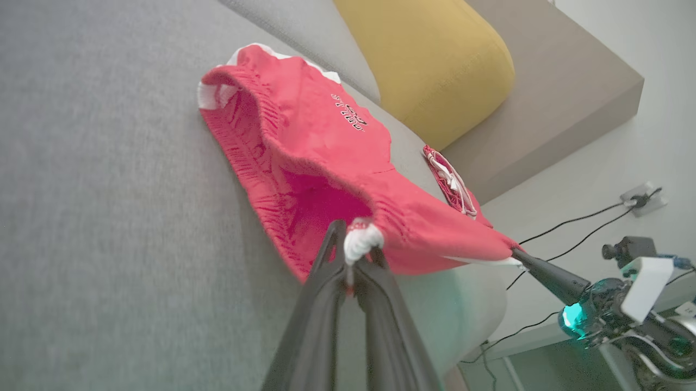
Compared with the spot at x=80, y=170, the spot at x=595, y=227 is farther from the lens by 72.7 centimetres.
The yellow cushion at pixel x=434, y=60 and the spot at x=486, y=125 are 31.6 centimetres apart.
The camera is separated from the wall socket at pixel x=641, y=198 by 76.1 centimetres.
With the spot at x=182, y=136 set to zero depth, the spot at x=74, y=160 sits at -4.8 centimetres.
